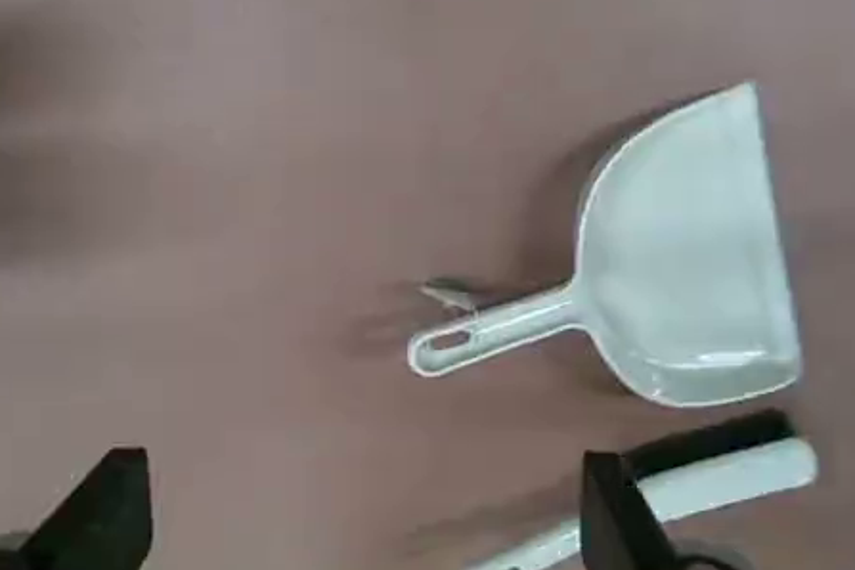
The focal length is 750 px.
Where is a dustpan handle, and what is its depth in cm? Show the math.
Pixel: (465, 341)
Endpoints: (409, 361), (573, 303)
Span in pixels = √((573 - 409)² + (361 - 303)²) = 174 px
True span ≈ 13.6 cm
Distance from the camera = focal length × true span / span in pixels = 750 × 13.6 / 174 = 58.6 cm
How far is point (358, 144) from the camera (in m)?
0.57
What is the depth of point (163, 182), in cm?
57.6
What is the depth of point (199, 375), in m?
0.60
